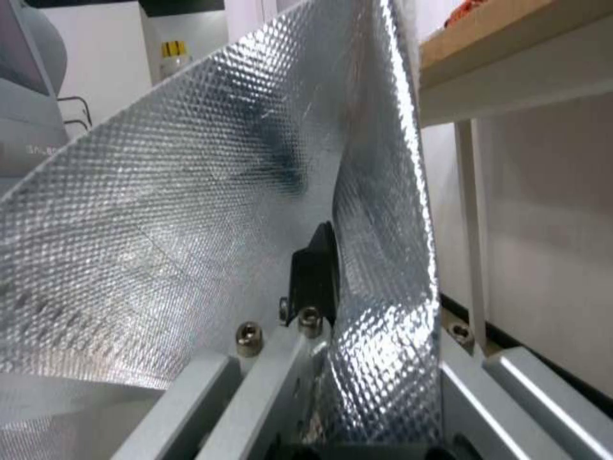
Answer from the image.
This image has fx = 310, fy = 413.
depth from camera for the point at (75, 24)
[A] 138.3 cm
[B] 1313.3 cm
[C] 620.2 cm
[D] 292.9 cm
=> D
Given 210 cm, is the point at (532, 207) nearer the camera than that?
[A] Yes
[B] No
=> A
How big is the depth gap between the point at (452, 259) and the point at (596, 239)?
[A] 27.5 cm
[B] 249.7 cm
[C] 57.4 cm
[D] 119.7 cm
=> C
